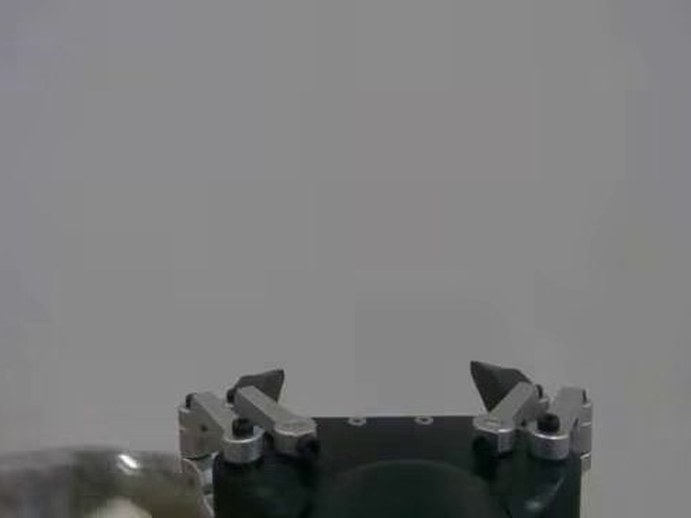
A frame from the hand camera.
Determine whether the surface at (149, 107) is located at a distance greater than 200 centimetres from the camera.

no

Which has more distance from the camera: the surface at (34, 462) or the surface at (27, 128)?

the surface at (27, 128)

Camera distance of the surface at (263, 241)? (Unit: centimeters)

64.0 centimetres

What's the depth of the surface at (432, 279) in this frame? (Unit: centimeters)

54.1 centimetres

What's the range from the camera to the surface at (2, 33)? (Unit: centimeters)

86.7 centimetres

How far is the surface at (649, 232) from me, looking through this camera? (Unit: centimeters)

47.0 centimetres

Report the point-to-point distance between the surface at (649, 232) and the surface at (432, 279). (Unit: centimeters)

23.1 centimetres

